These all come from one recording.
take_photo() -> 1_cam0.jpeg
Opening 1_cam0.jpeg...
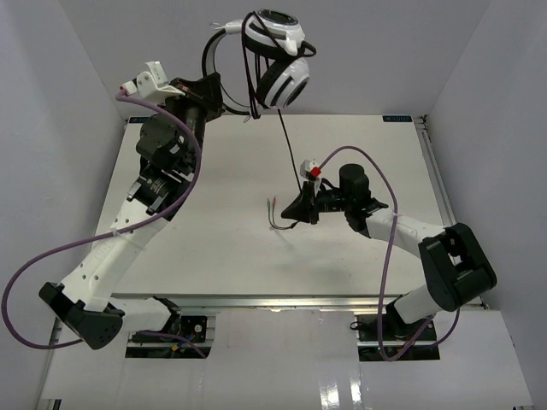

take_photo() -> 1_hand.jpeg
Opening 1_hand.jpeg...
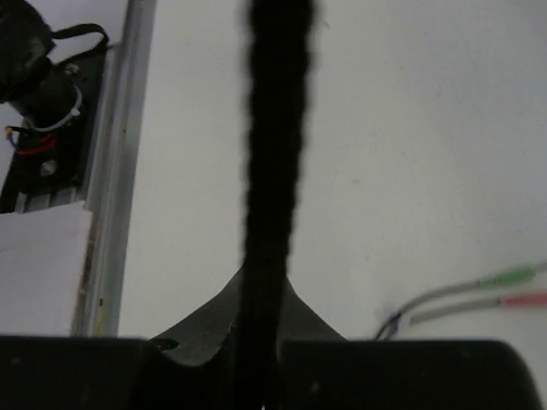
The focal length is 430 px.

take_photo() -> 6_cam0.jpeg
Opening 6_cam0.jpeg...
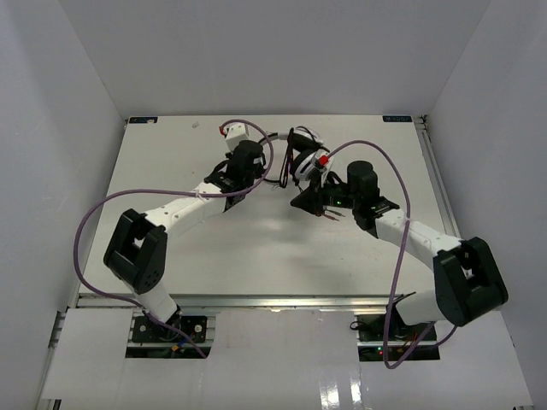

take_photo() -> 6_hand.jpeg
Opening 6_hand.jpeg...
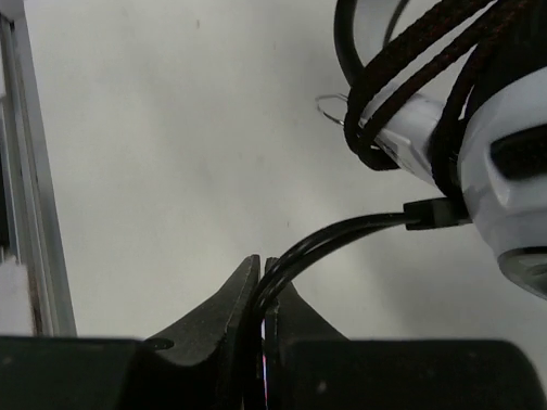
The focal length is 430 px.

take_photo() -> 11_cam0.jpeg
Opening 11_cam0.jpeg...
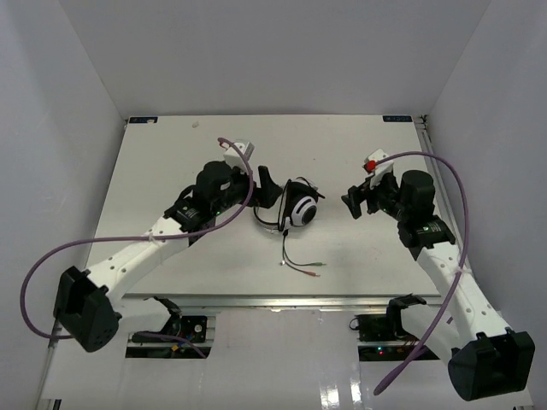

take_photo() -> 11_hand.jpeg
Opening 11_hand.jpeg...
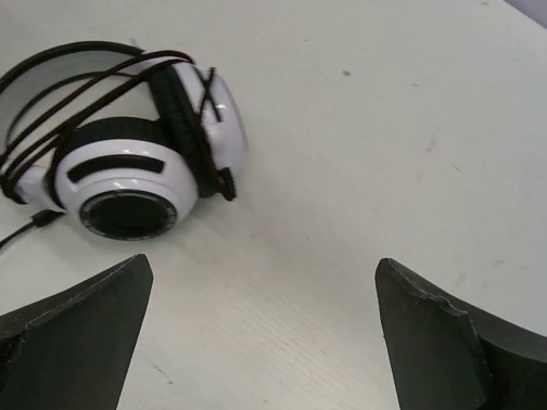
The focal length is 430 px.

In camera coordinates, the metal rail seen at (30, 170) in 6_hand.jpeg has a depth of 460 mm.
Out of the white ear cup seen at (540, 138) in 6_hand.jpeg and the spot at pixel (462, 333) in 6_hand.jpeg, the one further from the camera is the spot at pixel (462, 333) in 6_hand.jpeg.
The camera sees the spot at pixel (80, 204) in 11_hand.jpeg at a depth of 283 mm.
